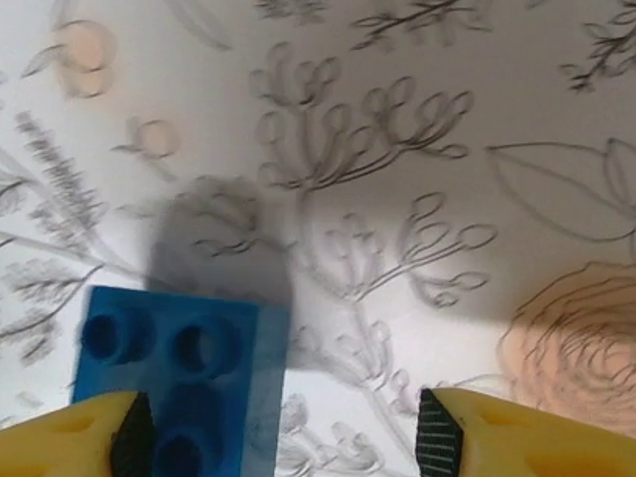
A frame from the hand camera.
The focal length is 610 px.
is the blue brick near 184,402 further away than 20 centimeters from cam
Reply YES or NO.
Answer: NO
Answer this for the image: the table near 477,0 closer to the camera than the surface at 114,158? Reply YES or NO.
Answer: YES
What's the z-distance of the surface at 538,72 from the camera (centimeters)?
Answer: It's roughly 9.2 centimeters from the lens.
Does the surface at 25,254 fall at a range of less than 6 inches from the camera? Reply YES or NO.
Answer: YES
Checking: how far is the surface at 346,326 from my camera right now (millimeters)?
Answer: Around 116 millimeters.
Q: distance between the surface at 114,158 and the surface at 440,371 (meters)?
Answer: Looks like 0.072 meters.
